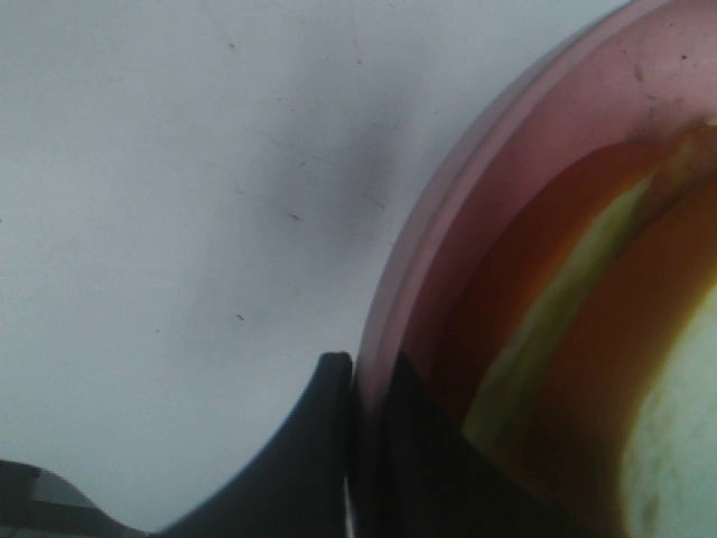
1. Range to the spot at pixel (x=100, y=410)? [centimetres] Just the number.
25.7
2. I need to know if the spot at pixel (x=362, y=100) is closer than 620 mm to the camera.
Yes
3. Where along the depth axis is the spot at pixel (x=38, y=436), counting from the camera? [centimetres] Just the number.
25.0
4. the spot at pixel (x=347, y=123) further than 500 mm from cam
No
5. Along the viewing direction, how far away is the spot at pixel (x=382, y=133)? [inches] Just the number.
11.1
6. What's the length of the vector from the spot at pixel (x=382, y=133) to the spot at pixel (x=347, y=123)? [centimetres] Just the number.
1.9
